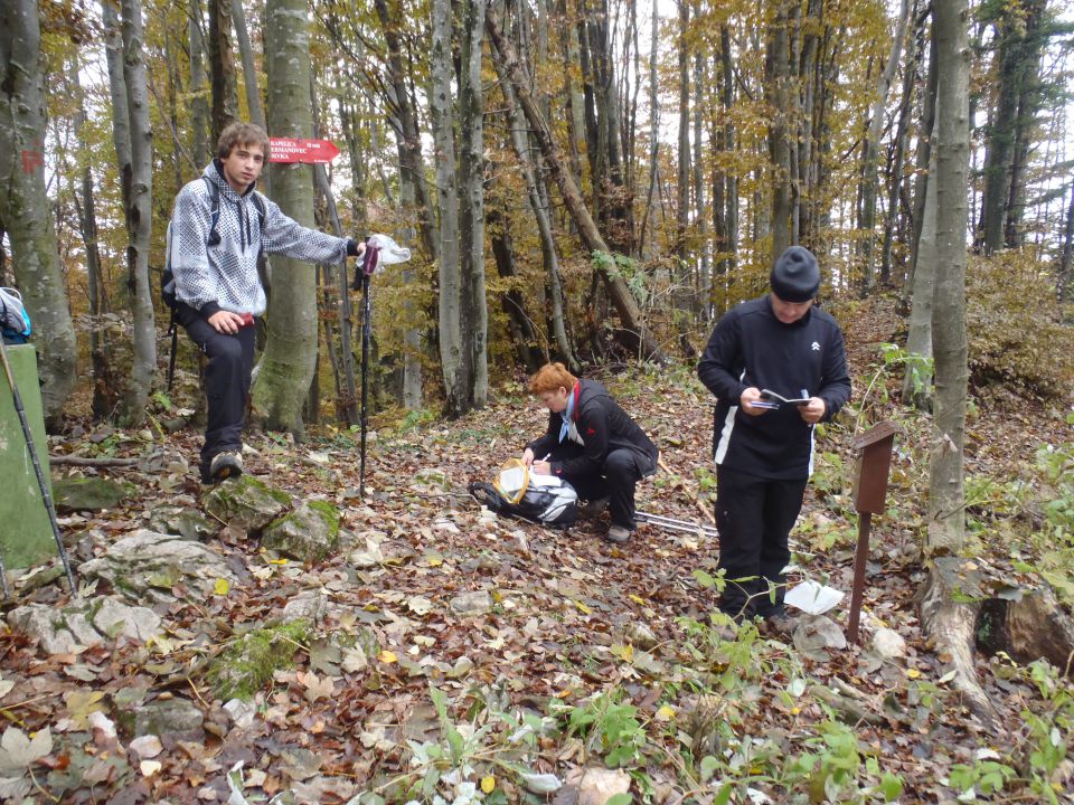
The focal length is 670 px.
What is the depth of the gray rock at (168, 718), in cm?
236.4
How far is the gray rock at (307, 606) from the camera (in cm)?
317.8
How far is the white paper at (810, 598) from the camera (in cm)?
441.0
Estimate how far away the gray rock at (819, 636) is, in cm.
410.5
